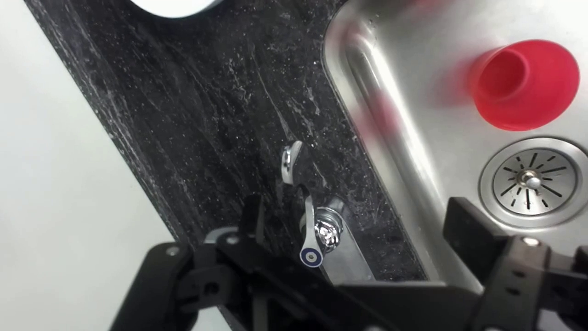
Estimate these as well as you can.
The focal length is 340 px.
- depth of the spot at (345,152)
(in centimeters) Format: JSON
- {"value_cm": 29.1}
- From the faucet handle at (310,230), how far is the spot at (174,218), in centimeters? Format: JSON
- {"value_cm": 9.9}
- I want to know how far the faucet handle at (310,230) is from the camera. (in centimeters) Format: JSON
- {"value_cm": 25.1}
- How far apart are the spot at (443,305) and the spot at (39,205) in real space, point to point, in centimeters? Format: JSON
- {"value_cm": 20.6}
